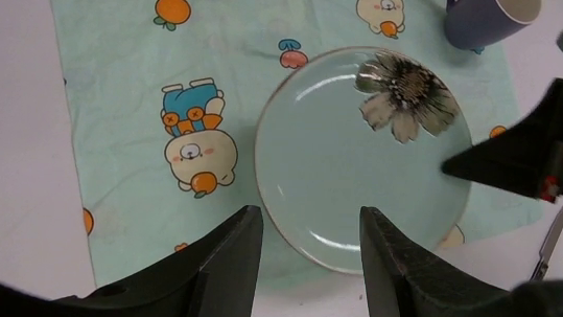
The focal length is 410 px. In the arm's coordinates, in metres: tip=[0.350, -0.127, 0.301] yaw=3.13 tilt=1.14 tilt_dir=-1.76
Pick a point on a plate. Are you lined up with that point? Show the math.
Plate: at (357, 131)
Spot straight below the gripper: (216, 242)
Error right in the image ≈ 0.102 m
Error up in the image ≈ 0.092 m
Image right, in the arm's axes = (cos(yaw), sin(yaw)) = (cos(3.13), sin(3.13)) = (-1.000, 0.012)
Image up, in the arm's axes = (-sin(yaw), cos(yaw)) = (-0.012, -1.000)
Move = error right × image right + error up × image up = 0.102 × (-1.000, 0.012) + 0.092 × (-0.012, -1.000) = (-0.103, -0.091) m
Goal = tip + move = (0.350, -0.127) + (-0.103, -0.091) = (0.247, -0.218) m
Length of the move = √((-0.103)² + (-0.091)²) = 0.137 m
Lined up (within 0.02 m)? 0.137 ≥ 0.02, so no
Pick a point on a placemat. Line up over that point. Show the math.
Placemat: at (177, 53)
Spot straight below the gripper: (216, 242)
Error right in the image ≈ -0.052 m
Error up in the image ≈ 0.192 m
Image right, in the arm's axes = (cos(yaw), sin(yaw)) = (cos(3.13), sin(3.13)) = (-1.000, 0.012)
Image up, in the arm's axes = (-sin(yaw), cos(yaw)) = (-0.012, -1.000)
Move = error right × image right + error up × image up = -0.052 × (-1.000, 0.012) + 0.192 × (-0.012, -1.000) = (0.050, -0.193) m
Goal = tip + move = (0.350, -0.127) + (0.050, -0.193) = (0.400, -0.320) m
Length of the move = √(0.050² + (-0.193)²) = 0.199 m
Lined up before moving (within 0.02 m)? 0.199 ≥ 0.02, so no
